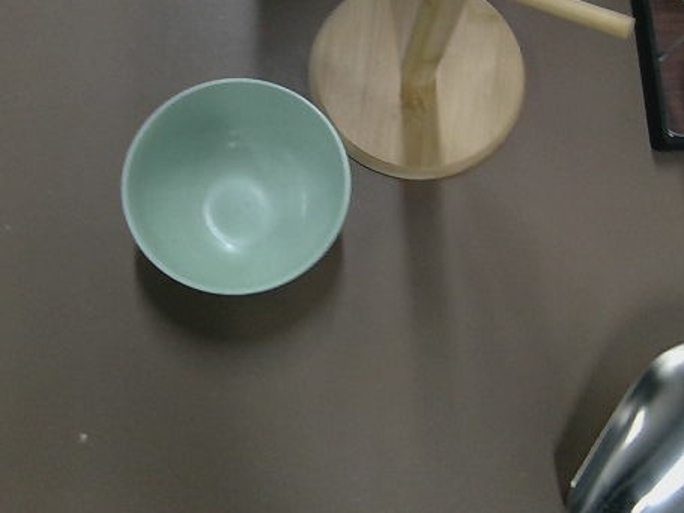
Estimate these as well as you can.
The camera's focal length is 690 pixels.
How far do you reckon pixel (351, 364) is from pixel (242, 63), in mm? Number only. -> 221
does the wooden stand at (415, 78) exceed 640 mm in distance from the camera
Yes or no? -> no
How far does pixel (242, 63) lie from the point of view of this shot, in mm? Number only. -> 482
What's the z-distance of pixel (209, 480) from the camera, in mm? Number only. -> 430
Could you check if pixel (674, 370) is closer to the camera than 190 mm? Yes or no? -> no
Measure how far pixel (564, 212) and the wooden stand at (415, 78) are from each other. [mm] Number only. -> 136
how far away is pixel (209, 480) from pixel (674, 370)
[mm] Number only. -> 290
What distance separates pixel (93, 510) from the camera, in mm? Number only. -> 423
